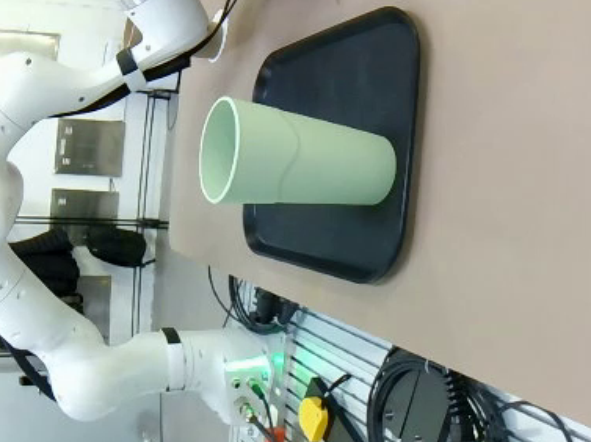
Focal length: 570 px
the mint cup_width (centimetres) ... 7.5
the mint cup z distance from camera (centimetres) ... 44.7
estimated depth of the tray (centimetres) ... 51.3
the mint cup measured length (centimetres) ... 17.3
